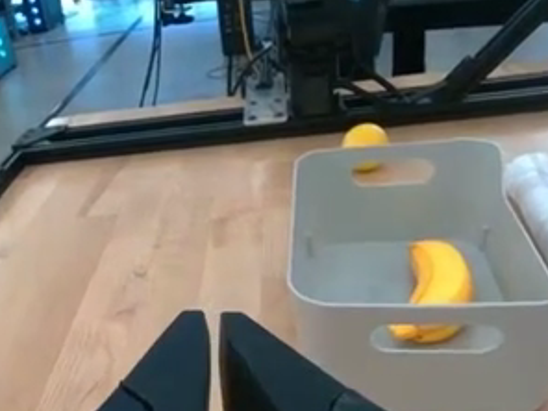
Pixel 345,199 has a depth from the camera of 47.4 centimeters.
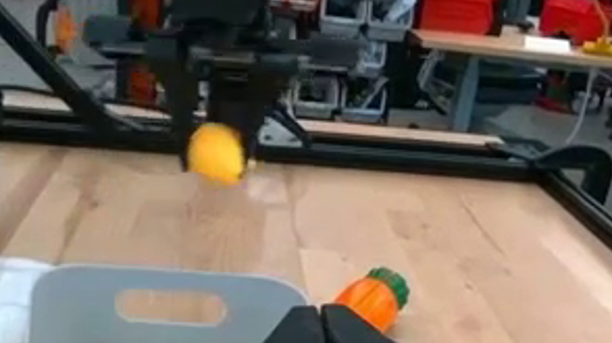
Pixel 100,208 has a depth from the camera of 56.8 centimeters.
